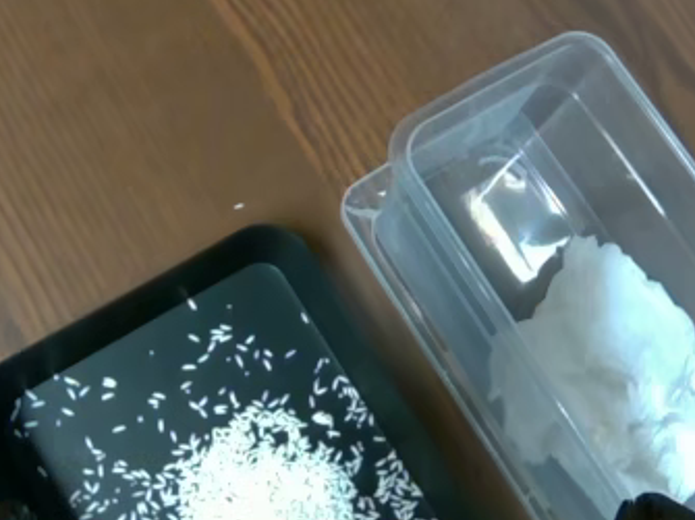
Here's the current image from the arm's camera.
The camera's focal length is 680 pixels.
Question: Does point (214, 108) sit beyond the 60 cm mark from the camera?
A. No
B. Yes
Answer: A

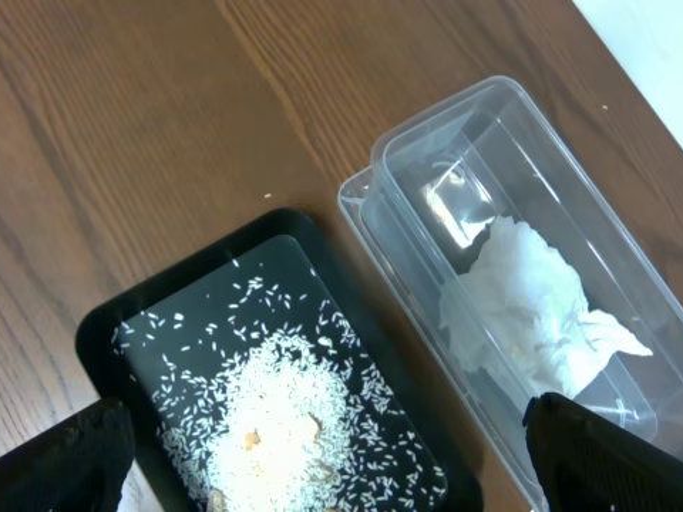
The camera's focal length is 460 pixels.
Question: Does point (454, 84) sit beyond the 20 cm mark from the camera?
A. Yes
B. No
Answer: A

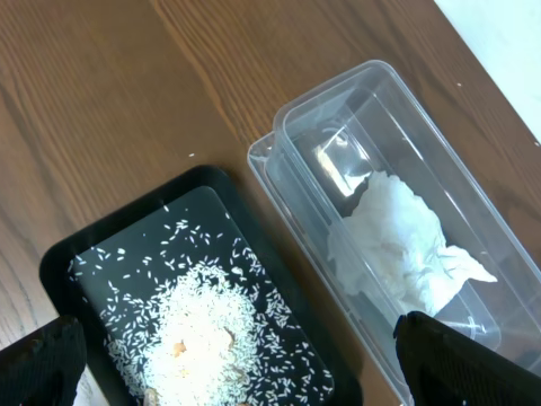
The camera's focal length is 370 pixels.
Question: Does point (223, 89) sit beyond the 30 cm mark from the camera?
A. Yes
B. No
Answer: A

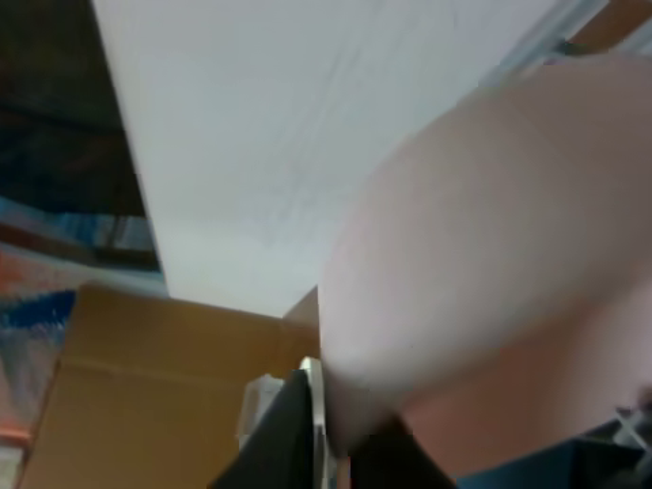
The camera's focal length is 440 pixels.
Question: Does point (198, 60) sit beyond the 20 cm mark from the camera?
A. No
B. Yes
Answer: B

